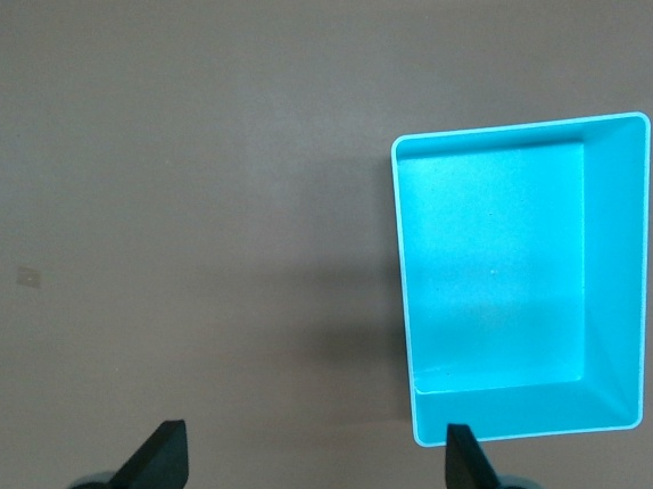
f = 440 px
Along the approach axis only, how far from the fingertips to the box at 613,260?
31.0 cm
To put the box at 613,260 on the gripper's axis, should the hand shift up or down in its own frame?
Up
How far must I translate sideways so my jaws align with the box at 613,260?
Right by 29.7 cm
